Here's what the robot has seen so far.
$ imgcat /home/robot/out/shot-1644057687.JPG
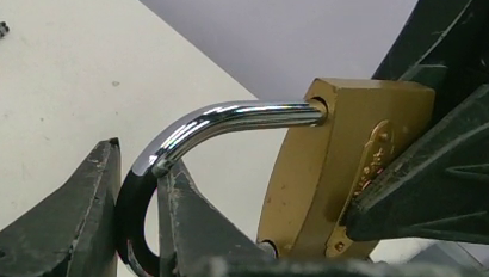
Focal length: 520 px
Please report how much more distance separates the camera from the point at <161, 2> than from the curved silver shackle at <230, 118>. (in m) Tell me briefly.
0.761 metres, approximately.

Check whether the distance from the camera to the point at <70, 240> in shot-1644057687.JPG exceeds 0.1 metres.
no

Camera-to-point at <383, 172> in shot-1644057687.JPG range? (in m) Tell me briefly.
I'd say 0.165 metres.

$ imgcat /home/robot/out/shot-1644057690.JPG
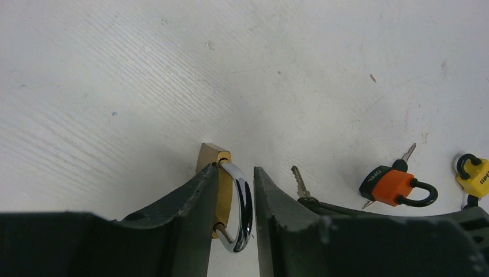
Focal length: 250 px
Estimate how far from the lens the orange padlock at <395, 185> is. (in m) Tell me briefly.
The depth is 0.272 metres.

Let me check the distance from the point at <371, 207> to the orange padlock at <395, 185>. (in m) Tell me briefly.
Estimated: 0.055 metres.

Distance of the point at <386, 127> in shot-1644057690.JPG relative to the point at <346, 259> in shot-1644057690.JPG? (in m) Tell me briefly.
Looks like 0.323 metres.

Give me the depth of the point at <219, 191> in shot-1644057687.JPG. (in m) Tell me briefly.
Depth: 0.716 metres.

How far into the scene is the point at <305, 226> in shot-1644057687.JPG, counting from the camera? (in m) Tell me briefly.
It's roughly 0.157 metres from the lens.

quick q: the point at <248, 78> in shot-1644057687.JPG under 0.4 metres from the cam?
no

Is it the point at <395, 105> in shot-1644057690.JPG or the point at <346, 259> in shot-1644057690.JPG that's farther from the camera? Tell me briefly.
The point at <395, 105> in shot-1644057690.JPG is more distant.

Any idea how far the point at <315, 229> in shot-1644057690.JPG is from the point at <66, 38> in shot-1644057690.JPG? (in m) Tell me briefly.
roughly 0.219 metres

